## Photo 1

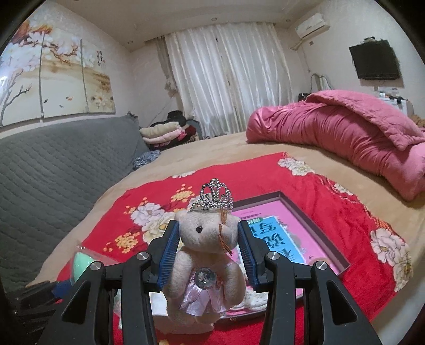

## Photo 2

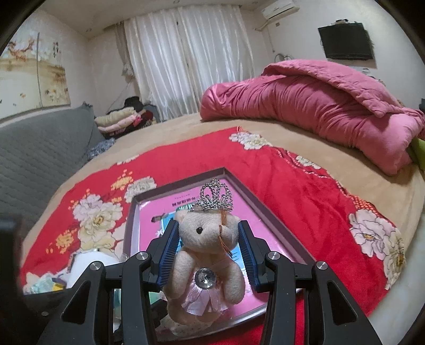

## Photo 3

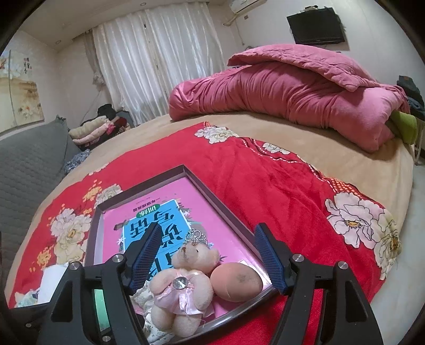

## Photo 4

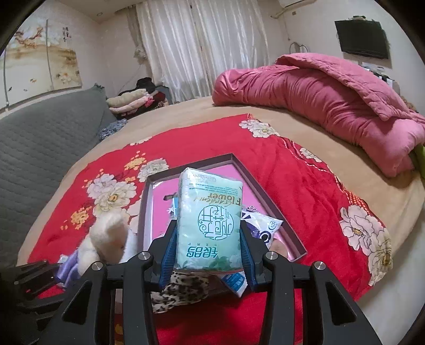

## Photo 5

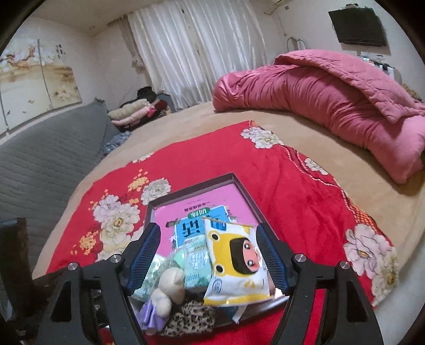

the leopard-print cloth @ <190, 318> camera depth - 14 centimetres
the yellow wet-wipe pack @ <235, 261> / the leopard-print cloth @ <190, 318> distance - 9 centimetres
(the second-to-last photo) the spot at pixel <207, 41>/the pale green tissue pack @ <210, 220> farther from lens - the spot at pixel <207, 41>
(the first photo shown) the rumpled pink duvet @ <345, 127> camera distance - 49 centimetres
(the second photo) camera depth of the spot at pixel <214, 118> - 108 centimetres
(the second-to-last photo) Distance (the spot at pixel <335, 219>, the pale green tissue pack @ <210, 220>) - 24 centimetres
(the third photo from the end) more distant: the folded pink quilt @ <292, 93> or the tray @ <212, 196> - the folded pink quilt
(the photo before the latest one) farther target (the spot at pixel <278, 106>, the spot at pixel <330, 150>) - the spot at pixel <278, 106>
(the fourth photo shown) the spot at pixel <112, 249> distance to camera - 11 centimetres
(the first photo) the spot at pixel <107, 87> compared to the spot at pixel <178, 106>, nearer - the spot at pixel <107, 87>
